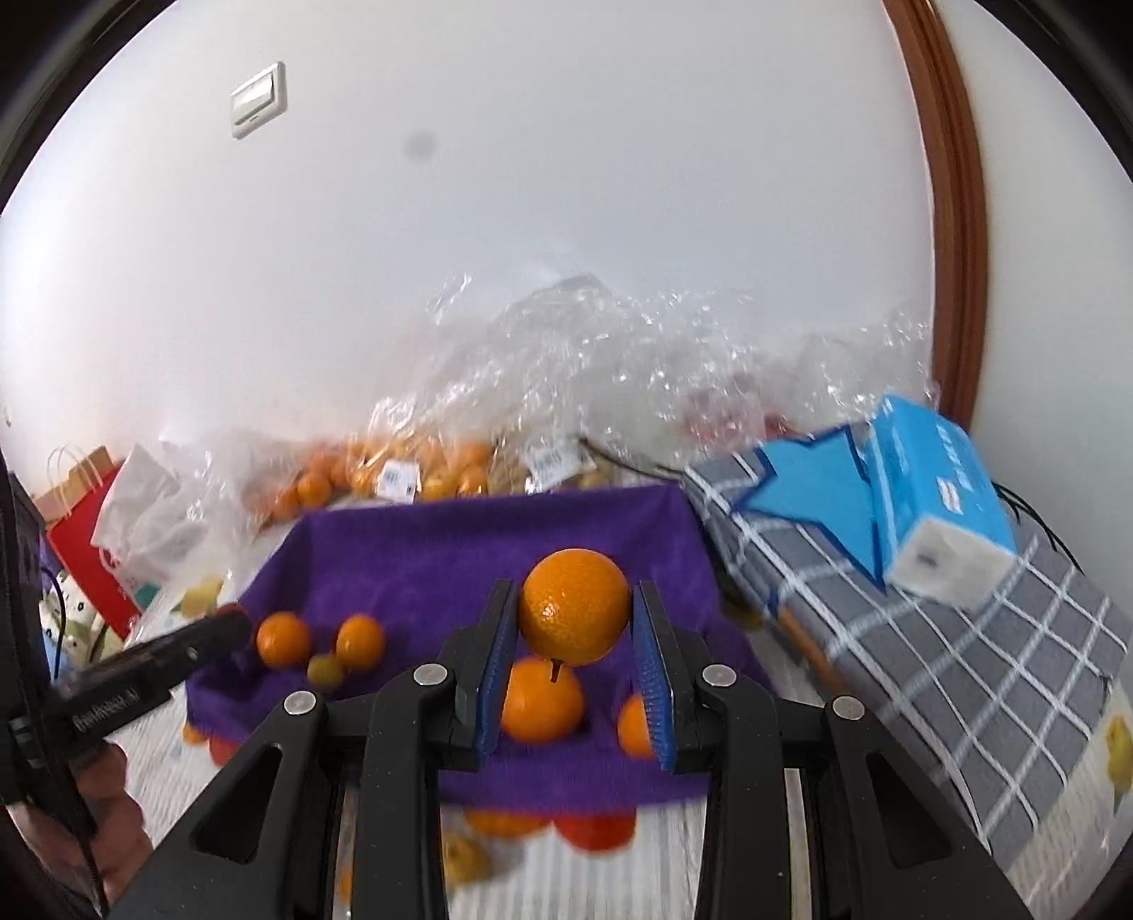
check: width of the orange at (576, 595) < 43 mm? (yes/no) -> Yes
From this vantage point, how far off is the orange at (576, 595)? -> 106 mm
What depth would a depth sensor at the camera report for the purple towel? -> 318 mm
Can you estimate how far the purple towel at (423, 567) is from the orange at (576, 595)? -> 244 mm
